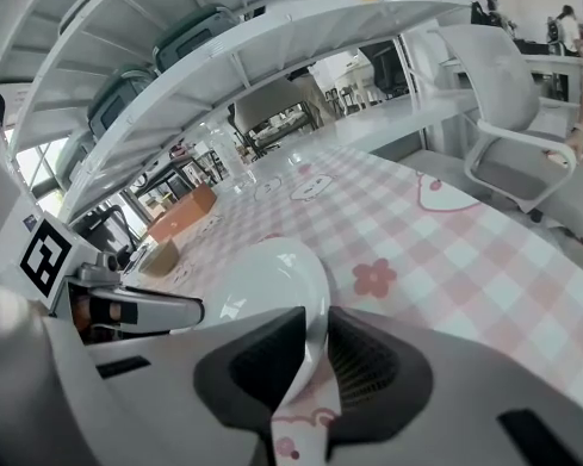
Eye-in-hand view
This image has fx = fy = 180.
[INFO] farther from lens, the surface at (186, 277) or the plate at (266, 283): the surface at (186, 277)
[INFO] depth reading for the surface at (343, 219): 198mm
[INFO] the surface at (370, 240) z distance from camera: 156mm
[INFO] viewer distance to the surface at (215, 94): 660mm
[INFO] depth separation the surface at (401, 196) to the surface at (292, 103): 783mm
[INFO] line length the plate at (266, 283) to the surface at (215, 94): 887mm
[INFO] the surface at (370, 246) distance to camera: 151mm
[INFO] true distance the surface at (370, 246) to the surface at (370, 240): 7mm
